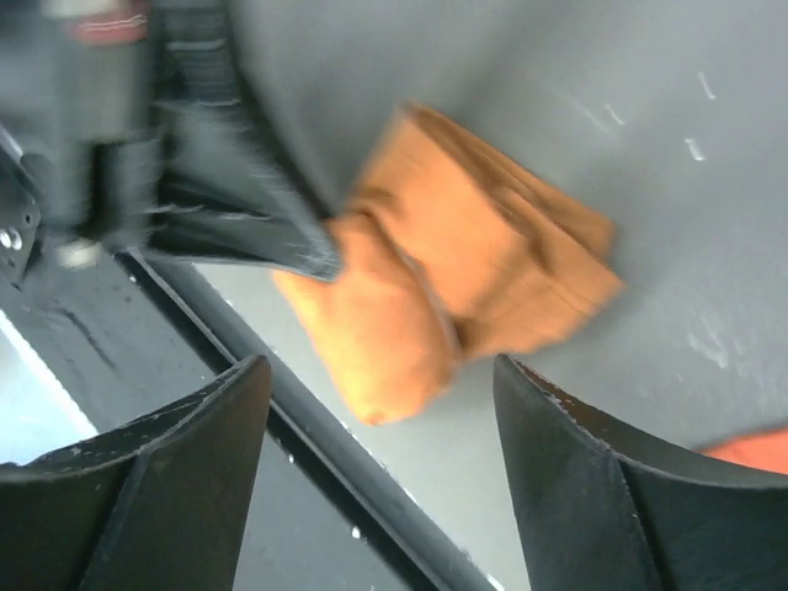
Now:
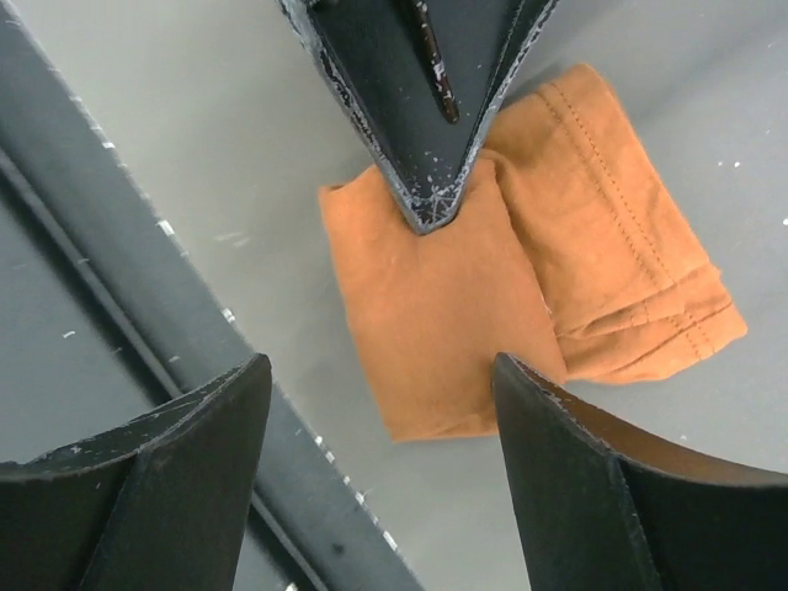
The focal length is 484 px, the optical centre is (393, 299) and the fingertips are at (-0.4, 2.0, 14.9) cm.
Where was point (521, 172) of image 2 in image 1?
[390, 208]
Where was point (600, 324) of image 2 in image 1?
[484, 308]
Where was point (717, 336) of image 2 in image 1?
[595, 296]
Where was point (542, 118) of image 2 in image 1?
[390, 168]
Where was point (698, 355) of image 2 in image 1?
[586, 315]
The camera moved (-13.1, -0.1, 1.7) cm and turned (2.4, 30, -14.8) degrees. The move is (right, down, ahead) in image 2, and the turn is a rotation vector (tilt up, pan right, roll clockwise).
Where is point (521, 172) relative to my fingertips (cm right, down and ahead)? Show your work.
In image 1: (390, 208)
Lens distortion: small
Corrected for the turn = (390, 208) rotated by (-2.4, -30, 14.8) degrees = (140, 184)
Parallax in x = 140 - 521 = -381 px
Pixels from centre = 140 - 393 = -253 px
Depth = (focal length × move right - pixels from centre × move ahead) / parallax = (484 × (-13.1) - (-253) × 1.7) / (-381) = (-6340.4 - (-430.1)) / (-381) = -5910.3 / (-381) = 15.5 cm
Right of the camera = (x - centre x) × depth / focal length = (521 - 393) × 15.5 / 484 = 4.1 cm
Down from the camera = (y - centre y) × depth / focal length = (172 - 299) × 15.5 / 484 = -4.1 cm
From the fingertips = (right, down, depth) - fingertips = (4.1, -4.1, 15.5) - (-0.4, 2.0, 14.9) = (4.5, -6.1, 0.6) cm
Is that point where the fingertips would close? no
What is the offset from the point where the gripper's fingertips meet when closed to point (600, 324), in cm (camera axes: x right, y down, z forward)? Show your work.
In image 1: (484, 308)
Lens distortion: small
Corrected for the turn = (484, 308) rotated by (-2.4, -30, 14.8) degrees = (217, 319)
Parallax in x = 217 - 600 = -383 px
Pixels from centre = 217 - 393 = -176 px
Depth = (focal length × move right - pixels from centre × move ahead) / parallax = (484 × (-13.1) - (-176) × 1.7) / (-383) = (-6340.4 - (-299.2)) / (-383) = -6041.2 / (-383) = 15.8 cm
Right of the camera = (x - centre x) × depth / focal length = (600 - 393) × 15.8 / 484 = 6.8 cm
Down from the camera = (y - centre y) × depth / focal length = (324 - 299) × 15.8 / 484 = 0.8 cm
From the fingertips = (right, down, depth) - fingertips = (6.8, 0.8, 15.8) - (-0.4, 2.0, 14.9) = (7.2, -1.2, 0.9) cm
Is that point where the fingertips would close? no
